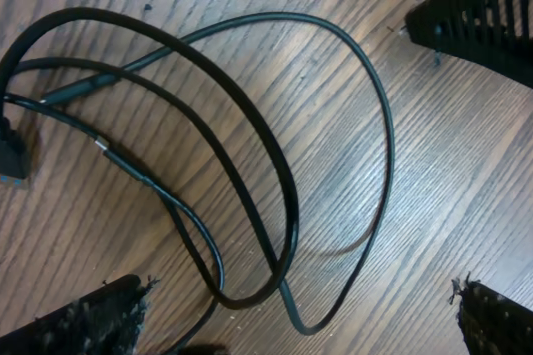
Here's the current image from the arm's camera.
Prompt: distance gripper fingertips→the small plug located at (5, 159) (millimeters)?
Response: 172

